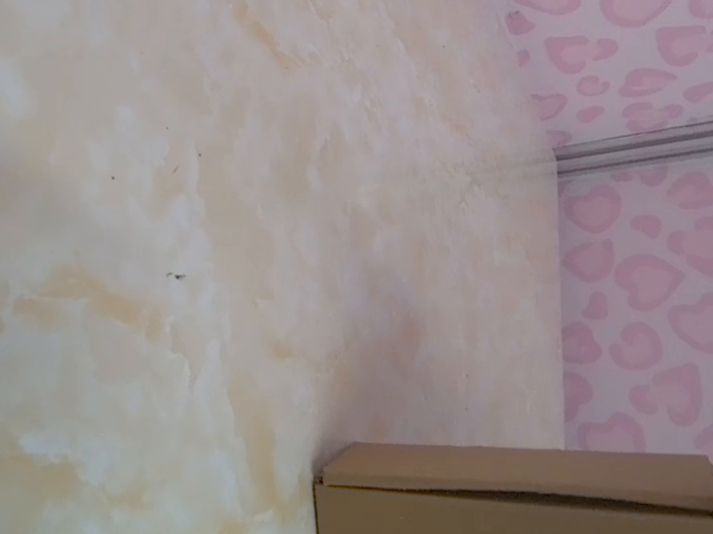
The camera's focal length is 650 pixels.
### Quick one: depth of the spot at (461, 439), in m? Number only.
0.492

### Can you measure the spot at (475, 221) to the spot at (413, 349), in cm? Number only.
18.3

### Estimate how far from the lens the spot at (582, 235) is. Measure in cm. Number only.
96.7

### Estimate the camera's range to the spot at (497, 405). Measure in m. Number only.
0.583

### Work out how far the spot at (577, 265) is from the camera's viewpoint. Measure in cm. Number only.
95.5

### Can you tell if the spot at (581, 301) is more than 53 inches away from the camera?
No.

